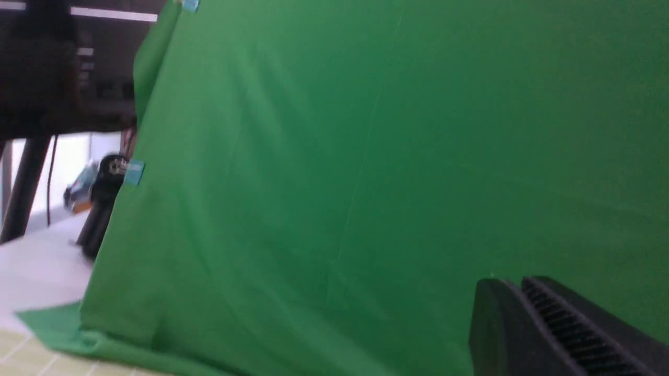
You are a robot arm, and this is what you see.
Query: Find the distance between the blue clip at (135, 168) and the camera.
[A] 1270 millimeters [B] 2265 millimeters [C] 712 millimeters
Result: [C]
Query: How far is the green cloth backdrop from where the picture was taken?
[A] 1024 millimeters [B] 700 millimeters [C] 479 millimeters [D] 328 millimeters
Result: [B]
